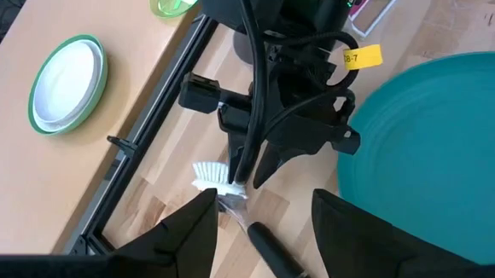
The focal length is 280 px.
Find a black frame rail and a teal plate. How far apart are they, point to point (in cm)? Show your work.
Black frame rail: at (93, 244), depth ≈ 48.1 cm
Teal plate: at (98, 89), depth ≈ 58.1 cm
Offset in the image plane ≈ 29.6 cm
Depth offset = 58.1 - 48.1 = 10.0 cm
Distance = √(offset in the image plane² + depth offset²) = √(29.6² + 10.0²) = 31.2 cm
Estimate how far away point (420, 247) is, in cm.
6.0
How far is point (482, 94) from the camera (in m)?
0.300
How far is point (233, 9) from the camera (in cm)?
18.1
